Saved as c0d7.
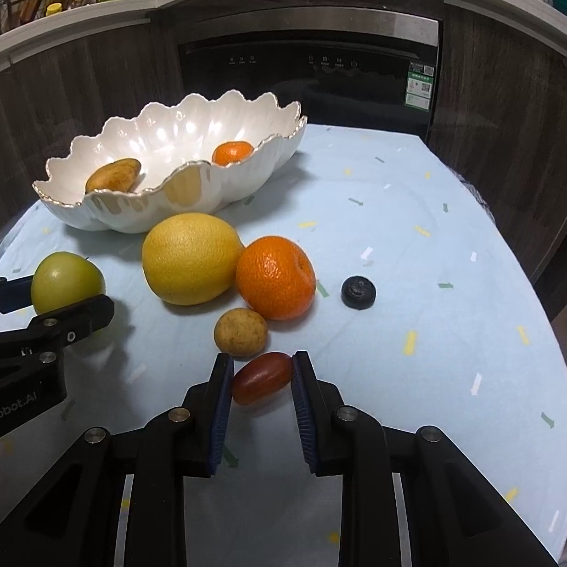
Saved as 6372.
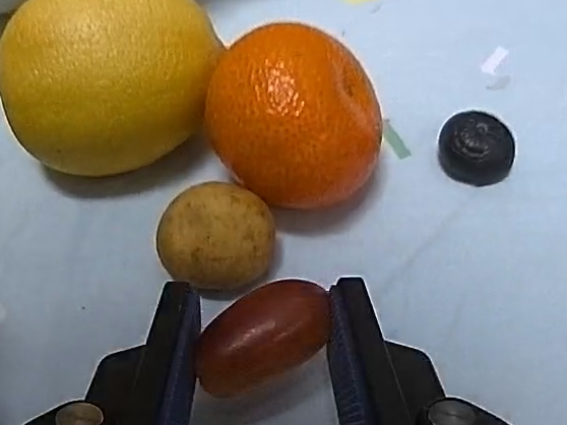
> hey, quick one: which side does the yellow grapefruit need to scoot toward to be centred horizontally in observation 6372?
Right
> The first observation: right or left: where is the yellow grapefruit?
Left
